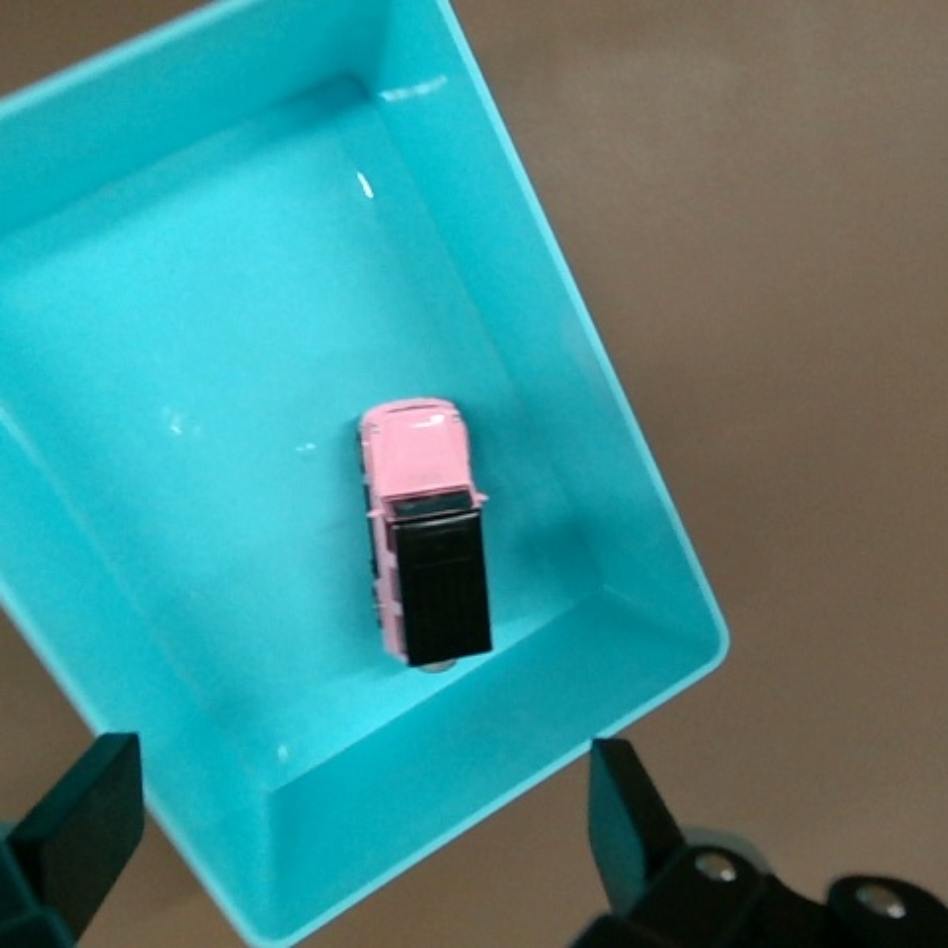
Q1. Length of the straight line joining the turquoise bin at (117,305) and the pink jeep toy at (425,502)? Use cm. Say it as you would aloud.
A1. seventeen centimetres

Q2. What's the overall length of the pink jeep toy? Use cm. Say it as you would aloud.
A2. thirteen centimetres

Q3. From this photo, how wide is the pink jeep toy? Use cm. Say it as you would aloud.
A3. five centimetres

